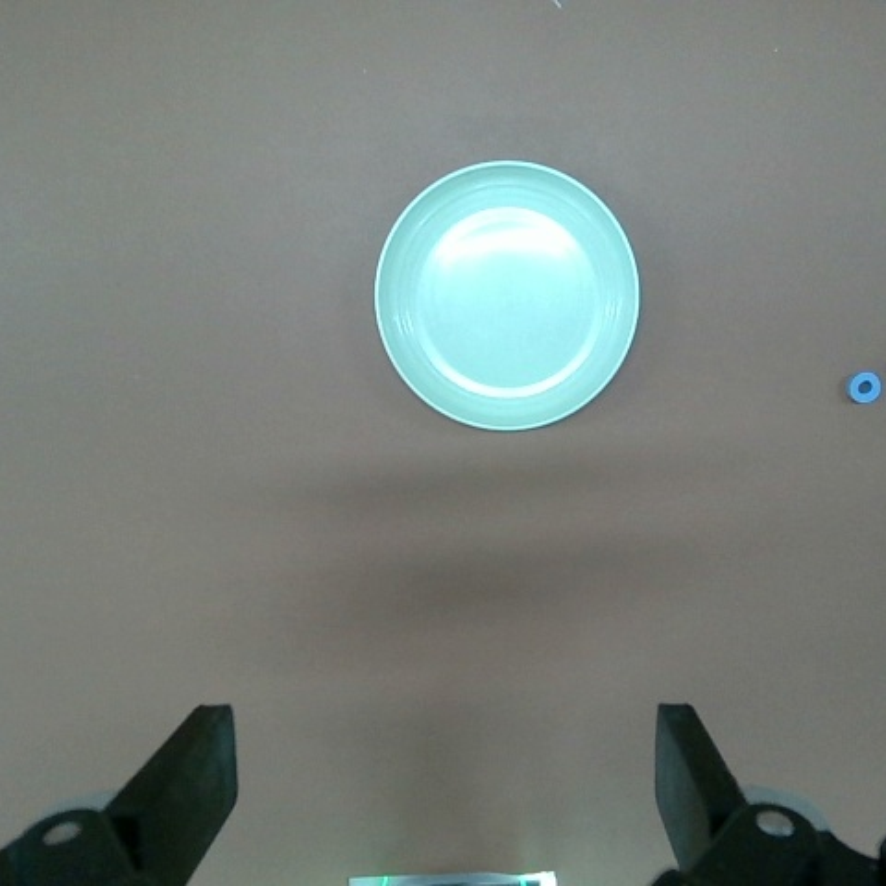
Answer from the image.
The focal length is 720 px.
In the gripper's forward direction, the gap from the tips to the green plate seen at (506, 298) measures 40 centimetres.
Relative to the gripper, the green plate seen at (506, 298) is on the right.
